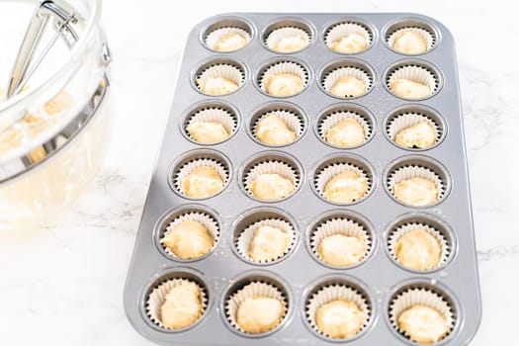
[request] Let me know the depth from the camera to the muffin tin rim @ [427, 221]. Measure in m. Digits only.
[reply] 0.833
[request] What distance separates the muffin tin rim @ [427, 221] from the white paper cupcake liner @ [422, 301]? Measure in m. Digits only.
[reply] 0.066
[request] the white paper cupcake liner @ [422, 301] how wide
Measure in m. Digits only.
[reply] 0.043
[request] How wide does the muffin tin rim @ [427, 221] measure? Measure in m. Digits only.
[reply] 0.056
